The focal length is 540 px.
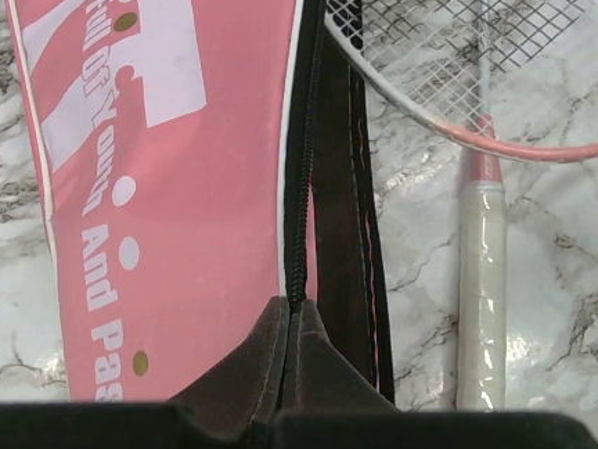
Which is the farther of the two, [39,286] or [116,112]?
[39,286]

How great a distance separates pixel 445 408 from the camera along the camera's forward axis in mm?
314

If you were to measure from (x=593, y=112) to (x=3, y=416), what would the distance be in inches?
15.38

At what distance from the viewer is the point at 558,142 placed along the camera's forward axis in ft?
1.14

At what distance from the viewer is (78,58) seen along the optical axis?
29.2cm

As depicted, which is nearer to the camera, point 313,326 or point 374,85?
point 313,326

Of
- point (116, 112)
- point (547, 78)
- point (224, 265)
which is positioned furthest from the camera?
point (547, 78)

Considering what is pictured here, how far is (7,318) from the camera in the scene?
1.026ft

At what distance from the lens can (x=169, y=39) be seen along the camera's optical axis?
0.820 ft

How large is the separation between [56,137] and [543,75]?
30.2 centimetres

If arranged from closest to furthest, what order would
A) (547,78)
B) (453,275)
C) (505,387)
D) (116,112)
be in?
(116,112) < (505,387) < (453,275) < (547,78)

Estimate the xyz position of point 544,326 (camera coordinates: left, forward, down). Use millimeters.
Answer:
(-151, 325, 62)

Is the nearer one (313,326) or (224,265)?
(313,326)

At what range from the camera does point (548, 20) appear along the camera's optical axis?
0.36 metres

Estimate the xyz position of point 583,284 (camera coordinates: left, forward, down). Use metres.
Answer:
(-0.178, 0.331, 0.038)

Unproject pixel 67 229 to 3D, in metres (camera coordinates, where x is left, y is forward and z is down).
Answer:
(0.115, 0.271, 0.003)

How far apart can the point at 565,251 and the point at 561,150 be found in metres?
0.06

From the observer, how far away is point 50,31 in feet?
1.02

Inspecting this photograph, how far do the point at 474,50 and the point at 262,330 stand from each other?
0.30 m

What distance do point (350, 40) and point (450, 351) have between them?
7.94 inches

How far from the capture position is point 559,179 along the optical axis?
342 mm

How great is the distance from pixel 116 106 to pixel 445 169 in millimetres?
196

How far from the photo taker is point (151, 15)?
26.1cm
